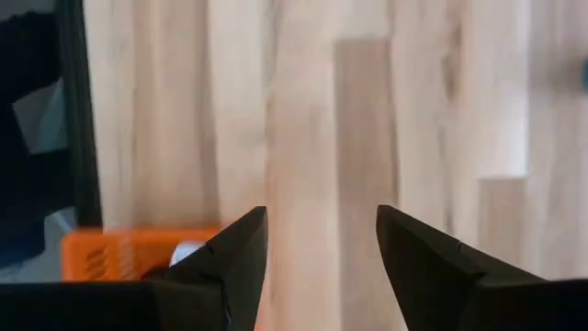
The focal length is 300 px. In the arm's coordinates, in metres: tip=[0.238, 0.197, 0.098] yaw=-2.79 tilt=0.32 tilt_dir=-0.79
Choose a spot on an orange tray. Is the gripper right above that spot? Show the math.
Orange tray: at (117, 256)
Going straight down, the gripper lands at: (337, 182)
Gap right in the picture: about -0.152 m
Gap up in the picture: about -0.051 m
Picture right, in the arm's axes = (cos(yaw), sin(yaw)) = (cos(-2.79), sin(-2.79)) = (-0.939, -0.344)
Picture up, in the arm's axes = (-sin(yaw), cos(yaw)) = (0.344, -0.939)
Move = gap right * picture right + gap up * picture up = -0.152 * (-0.939, -0.344) + (-0.051) * (0.344, -0.939) = (0.125, 0.100) m
Target = tip + move = (0.238, 0.197) + (0.125, 0.100) = (0.363, 0.297) m
Distance to move = sqrt(0.125^2 + 0.100^2) = 0.160 m
Lined up (within 0.02 m)? 0.160 >= 0.02, so no
